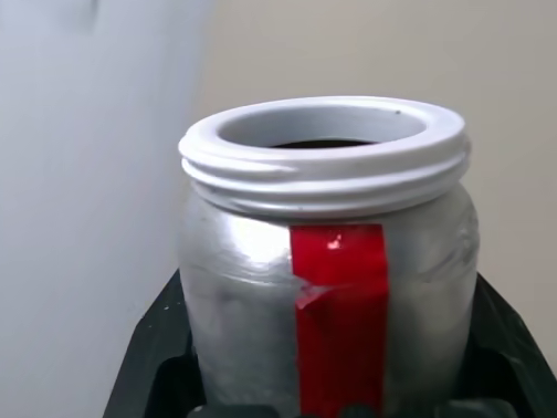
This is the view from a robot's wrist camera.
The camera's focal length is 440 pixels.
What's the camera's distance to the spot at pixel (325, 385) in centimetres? around 6.8 cm
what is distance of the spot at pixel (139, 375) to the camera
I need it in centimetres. around 7.5 cm
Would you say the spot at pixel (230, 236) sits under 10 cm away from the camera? yes
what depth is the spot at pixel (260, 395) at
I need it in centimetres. around 7.2 cm
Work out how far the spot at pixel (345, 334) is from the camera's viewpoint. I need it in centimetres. around 6.5 cm
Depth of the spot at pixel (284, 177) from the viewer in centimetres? around 6.2 cm
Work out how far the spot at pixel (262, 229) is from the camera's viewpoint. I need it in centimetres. around 6.6 cm
